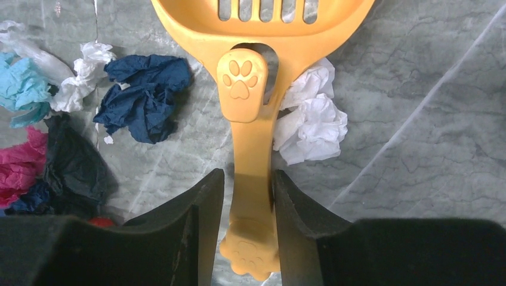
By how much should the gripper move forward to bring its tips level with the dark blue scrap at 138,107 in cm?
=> 2.2 centimeters
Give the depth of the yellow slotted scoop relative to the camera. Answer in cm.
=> 10.8 centimeters
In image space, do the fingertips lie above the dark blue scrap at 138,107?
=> no
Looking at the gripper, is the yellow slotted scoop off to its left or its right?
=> right
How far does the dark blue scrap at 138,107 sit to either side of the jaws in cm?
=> left by 5.9 centimeters
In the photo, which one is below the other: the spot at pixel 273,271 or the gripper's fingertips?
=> the spot at pixel 273,271
